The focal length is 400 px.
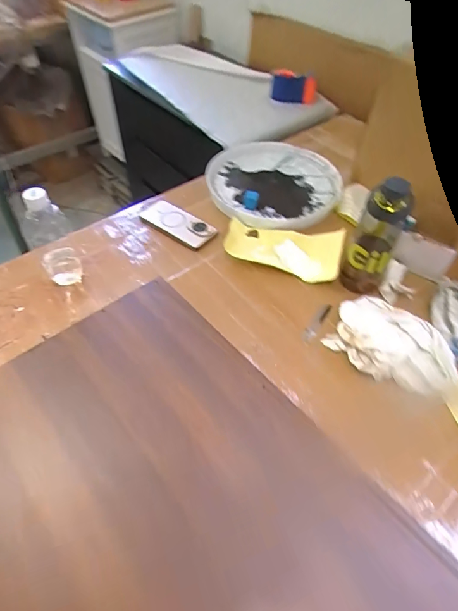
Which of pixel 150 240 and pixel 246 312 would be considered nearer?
pixel 246 312

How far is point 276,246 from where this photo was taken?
83.6 centimetres

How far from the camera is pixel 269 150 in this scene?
3.379 feet

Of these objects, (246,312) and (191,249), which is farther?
(191,249)

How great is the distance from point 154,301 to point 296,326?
0.844ft

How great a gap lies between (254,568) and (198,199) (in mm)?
721

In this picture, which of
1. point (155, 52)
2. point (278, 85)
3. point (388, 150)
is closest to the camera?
point (388, 150)

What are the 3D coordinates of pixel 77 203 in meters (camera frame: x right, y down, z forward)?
(-0.929, -0.622, 2.430)

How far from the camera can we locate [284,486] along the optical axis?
534 mm

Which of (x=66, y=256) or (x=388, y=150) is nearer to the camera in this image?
(x=66, y=256)

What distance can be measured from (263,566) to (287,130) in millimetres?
1239

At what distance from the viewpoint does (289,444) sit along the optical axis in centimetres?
55.8

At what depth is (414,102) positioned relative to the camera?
84.2cm

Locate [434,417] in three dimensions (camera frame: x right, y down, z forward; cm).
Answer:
(30.7, 16.8, 59.3)

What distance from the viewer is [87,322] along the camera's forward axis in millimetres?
667

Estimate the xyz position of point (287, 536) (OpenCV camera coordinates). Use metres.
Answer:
(0.074, 0.292, 0.502)

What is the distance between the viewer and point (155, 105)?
1.414 meters

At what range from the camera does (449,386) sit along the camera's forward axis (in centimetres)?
61.5

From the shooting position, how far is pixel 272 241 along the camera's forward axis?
0.845 metres

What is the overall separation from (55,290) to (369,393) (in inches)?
22.43

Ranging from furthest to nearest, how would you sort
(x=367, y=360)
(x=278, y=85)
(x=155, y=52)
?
(x=155, y=52) → (x=278, y=85) → (x=367, y=360)

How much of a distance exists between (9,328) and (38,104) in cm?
180.2

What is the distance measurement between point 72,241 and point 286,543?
0.668 metres
